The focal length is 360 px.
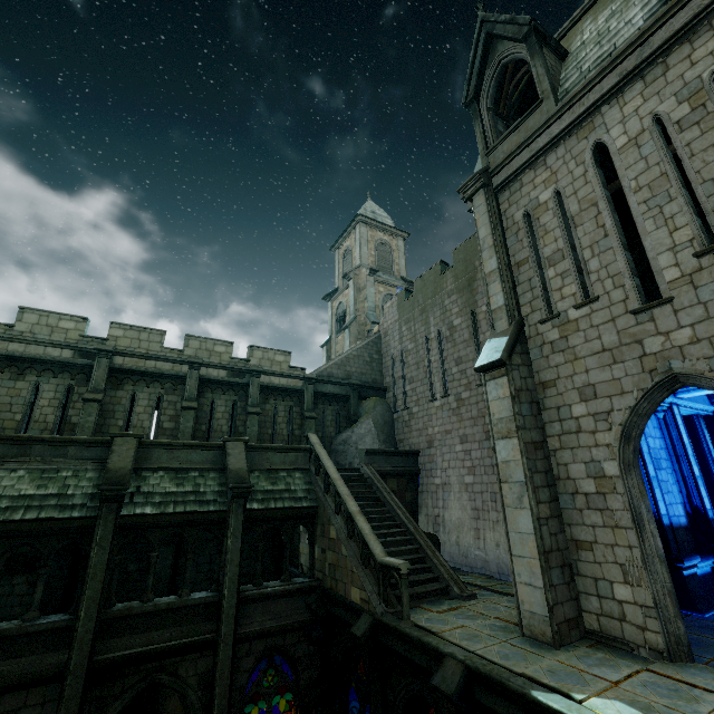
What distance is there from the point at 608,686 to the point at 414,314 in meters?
16.6

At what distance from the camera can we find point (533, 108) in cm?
1059

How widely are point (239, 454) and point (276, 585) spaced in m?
4.46

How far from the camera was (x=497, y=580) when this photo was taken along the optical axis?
12.1 m

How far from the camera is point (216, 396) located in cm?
1697

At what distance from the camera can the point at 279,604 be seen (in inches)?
453

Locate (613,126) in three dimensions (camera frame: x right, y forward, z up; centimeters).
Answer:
(627, 874, 564)

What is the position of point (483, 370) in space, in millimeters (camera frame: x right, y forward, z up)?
(3408, 9609, -375)

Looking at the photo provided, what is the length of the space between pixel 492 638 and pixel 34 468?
12.9 metres

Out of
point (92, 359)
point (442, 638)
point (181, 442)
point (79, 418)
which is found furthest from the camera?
point (92, 359)

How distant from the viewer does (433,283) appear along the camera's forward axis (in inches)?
762

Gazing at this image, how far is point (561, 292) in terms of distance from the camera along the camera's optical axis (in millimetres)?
9234

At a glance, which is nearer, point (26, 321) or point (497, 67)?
point (497, 67)

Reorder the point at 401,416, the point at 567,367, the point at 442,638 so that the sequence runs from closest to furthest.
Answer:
the point at 442,638 < the point at 567,367 < the point at 401,416

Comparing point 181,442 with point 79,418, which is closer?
point 181,442

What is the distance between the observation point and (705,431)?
1399 centimetres

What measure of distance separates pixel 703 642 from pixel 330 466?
10121mm

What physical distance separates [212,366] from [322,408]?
20.0 feet

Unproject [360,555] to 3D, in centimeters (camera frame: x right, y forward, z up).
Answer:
(12, 1059, -588)

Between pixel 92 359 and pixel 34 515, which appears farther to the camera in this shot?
pixel 92 359

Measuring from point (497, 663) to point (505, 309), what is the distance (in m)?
7.96

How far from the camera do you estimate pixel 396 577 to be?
9016mm

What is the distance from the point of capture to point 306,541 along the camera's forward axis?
45.0 feet
